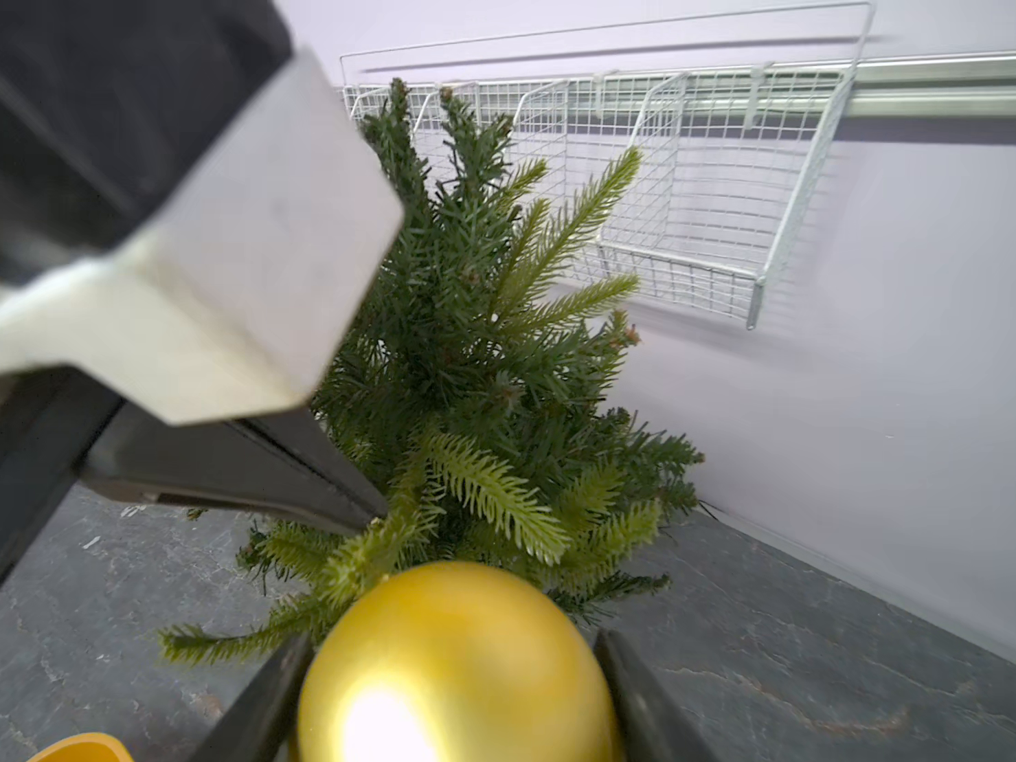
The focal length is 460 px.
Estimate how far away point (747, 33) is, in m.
0.349
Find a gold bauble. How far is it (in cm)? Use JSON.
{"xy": [459, 723], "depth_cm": 6.7}
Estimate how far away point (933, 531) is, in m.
0.406
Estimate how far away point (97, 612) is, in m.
0.478
